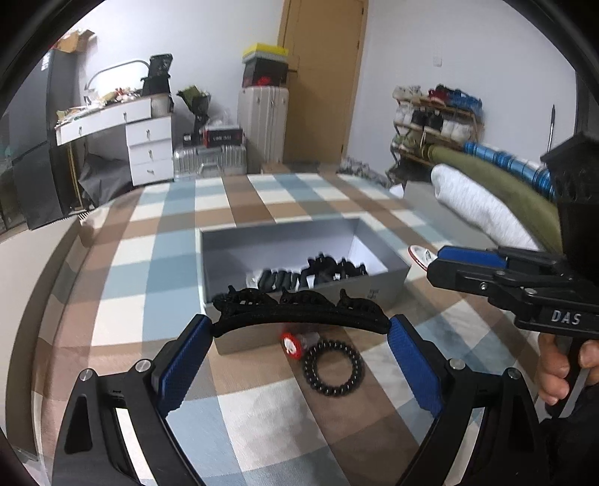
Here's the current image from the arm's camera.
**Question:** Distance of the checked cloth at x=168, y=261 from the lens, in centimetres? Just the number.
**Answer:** 25.8

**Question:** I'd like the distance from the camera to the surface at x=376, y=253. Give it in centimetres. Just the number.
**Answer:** 24.8

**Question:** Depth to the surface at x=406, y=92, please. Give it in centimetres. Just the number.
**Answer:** 119.7

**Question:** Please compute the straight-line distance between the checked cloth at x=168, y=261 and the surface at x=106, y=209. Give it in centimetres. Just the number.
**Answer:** 25.4

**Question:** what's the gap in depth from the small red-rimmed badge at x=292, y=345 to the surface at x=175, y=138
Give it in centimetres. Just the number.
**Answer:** 115.8

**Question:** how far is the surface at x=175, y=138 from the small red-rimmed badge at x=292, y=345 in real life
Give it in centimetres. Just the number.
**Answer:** 172.7

